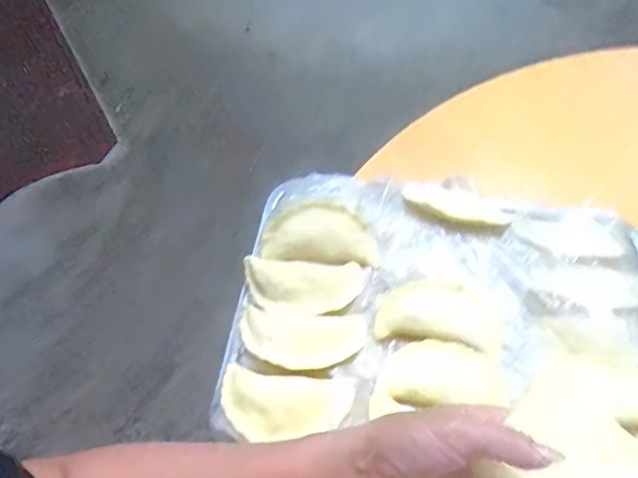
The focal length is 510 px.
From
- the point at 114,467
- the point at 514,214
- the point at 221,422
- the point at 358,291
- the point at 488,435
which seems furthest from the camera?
the point at 514,214

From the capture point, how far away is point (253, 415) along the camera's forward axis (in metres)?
0.409

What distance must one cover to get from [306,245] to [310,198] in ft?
0.179

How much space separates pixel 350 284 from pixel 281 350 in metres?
0.090

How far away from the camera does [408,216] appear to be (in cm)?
50.7

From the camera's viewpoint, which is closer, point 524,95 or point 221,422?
point 221,422

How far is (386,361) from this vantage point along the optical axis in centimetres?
44.5

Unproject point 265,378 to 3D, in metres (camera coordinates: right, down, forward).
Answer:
(-0.045, 0.117, 0.425)

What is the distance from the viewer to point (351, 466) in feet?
0.967

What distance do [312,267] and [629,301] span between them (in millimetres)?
285

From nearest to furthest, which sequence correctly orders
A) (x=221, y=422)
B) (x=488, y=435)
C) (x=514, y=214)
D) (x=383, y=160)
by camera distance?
(x=488, y=435) < (x=221, y=422) < (x=514, y=214) < (x=383, y=160)

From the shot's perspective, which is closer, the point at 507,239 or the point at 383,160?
the point at 507,239

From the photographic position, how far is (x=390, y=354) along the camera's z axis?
0.447 m

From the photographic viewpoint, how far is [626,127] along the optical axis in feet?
2.092

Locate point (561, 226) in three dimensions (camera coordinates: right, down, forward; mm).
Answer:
(240, -12, 501)

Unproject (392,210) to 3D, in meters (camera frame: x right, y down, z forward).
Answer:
(0.074, -0.029, 0.508)

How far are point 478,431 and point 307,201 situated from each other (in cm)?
28.5

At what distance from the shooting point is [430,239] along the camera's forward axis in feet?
1.628

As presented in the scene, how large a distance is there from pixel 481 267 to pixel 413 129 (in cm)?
21.0

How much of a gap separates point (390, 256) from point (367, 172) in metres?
0.135

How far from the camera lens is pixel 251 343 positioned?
0.438 m

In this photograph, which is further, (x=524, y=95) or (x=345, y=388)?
(x=524, y=95)

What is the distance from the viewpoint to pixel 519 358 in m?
0.437
